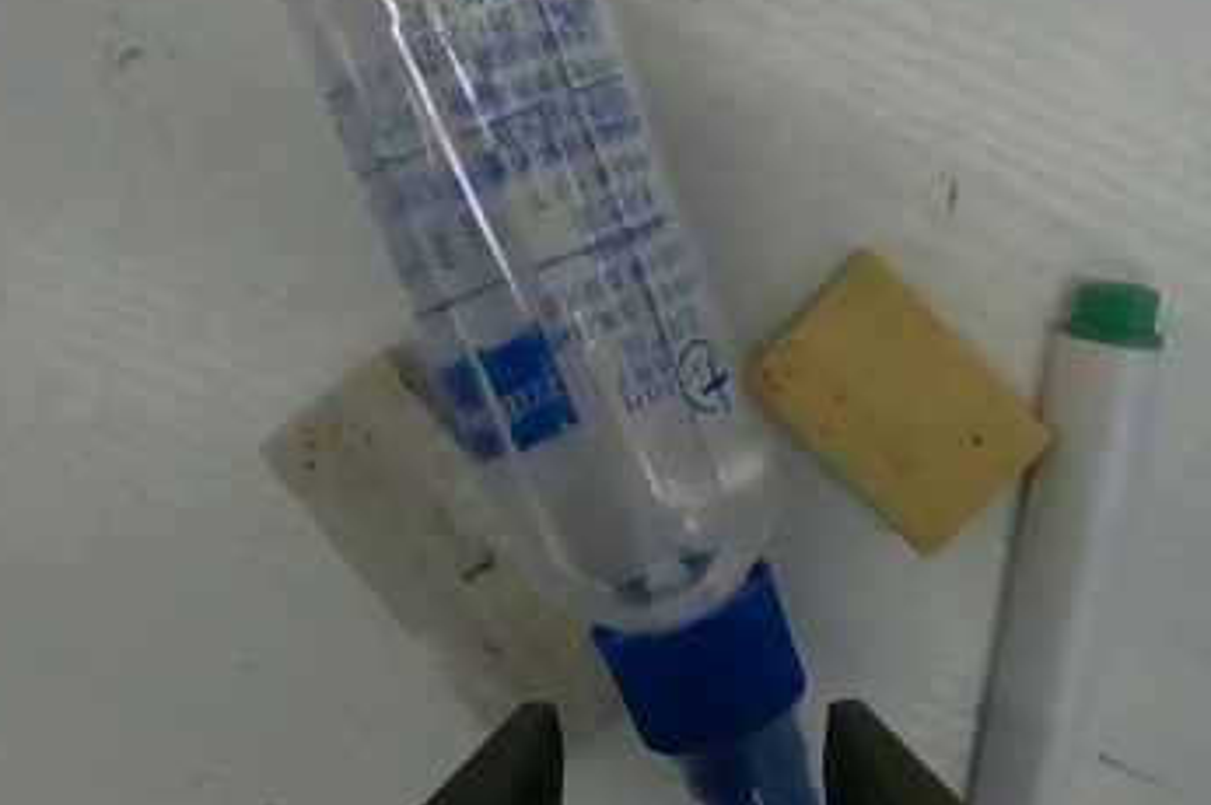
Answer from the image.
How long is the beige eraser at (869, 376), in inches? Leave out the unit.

1.2

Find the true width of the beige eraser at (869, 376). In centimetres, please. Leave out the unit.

2.1

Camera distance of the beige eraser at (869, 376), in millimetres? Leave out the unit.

164

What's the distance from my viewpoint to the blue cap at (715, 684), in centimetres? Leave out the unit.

16.1

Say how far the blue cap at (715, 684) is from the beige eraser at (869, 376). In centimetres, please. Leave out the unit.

4.1

